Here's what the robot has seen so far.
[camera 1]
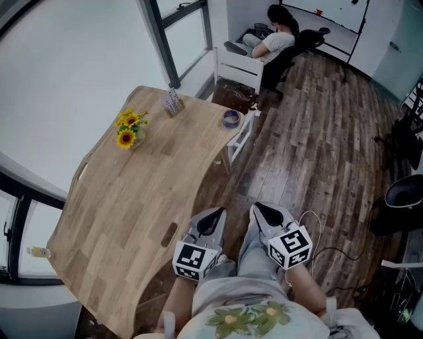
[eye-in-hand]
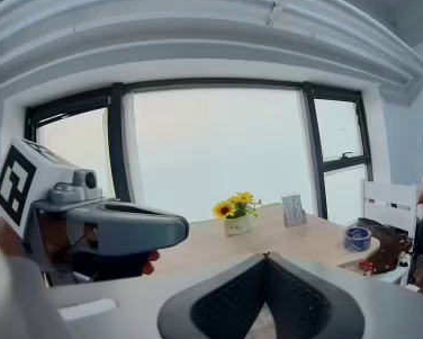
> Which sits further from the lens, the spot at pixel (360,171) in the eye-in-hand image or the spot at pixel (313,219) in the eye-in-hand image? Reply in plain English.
Out of the spot at pixel (313,219) in the eye-in-hand image and the spot at pixel (360,171) in the eye-in-hand image, the one further from the camera is the spot at pixel (360,171) in the eye-in-hand image.
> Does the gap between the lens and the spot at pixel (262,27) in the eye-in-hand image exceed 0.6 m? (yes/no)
yes
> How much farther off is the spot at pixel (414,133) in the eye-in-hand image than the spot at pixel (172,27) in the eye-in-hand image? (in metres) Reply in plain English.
Relative to the spot at pixel (172,27) in the eye-in-hand image, the spot at pixel (414,133) in the eye-in-hand image is further back by 0.22 m.
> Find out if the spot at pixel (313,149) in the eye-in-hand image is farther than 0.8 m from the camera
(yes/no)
yes
